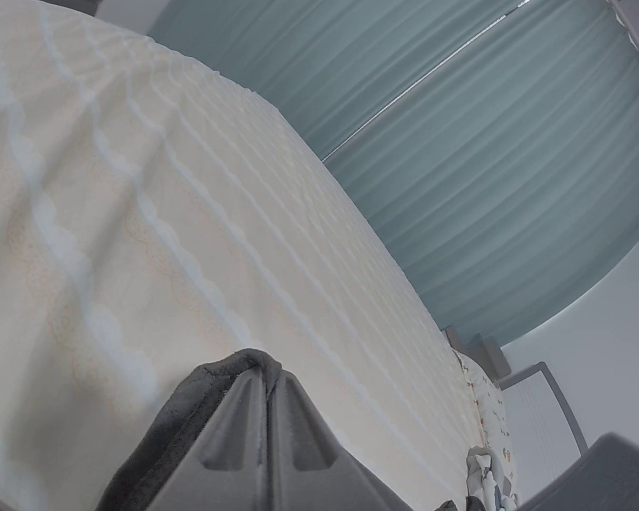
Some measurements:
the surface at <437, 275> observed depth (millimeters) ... 1470
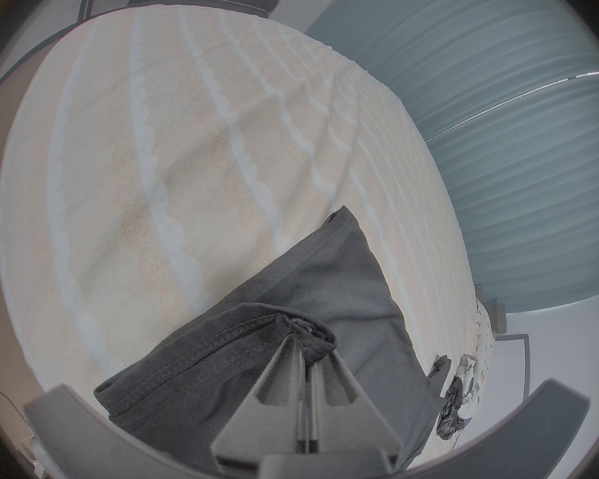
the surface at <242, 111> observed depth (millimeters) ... 151
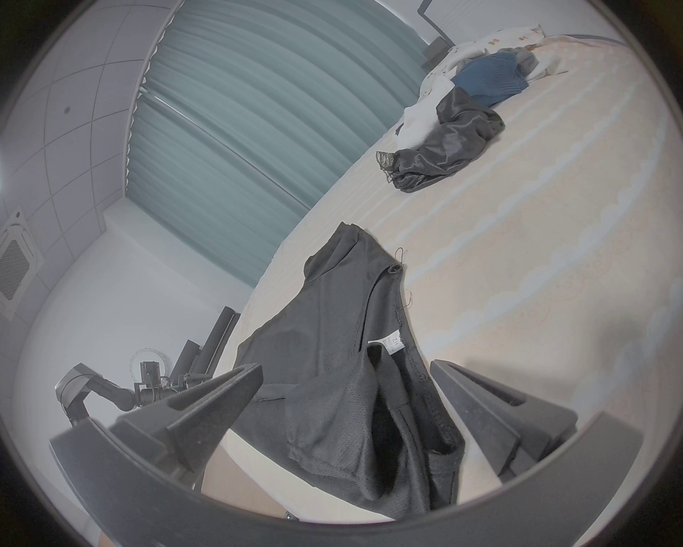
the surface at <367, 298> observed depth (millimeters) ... 207
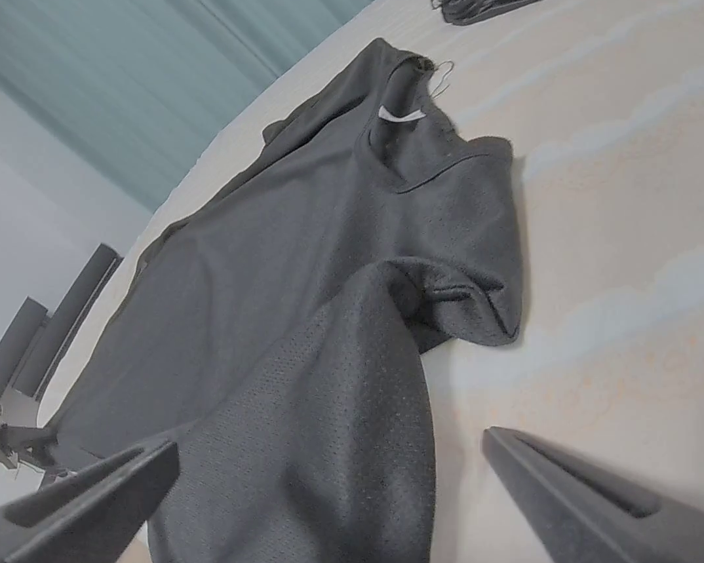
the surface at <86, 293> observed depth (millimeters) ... 1900
